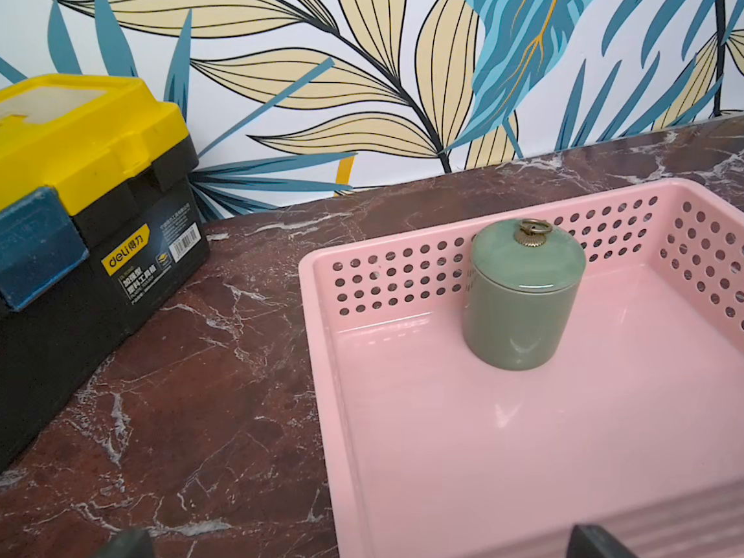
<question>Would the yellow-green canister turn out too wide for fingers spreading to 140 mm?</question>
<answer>no</answer>
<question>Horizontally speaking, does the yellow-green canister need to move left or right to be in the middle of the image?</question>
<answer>left</answer>
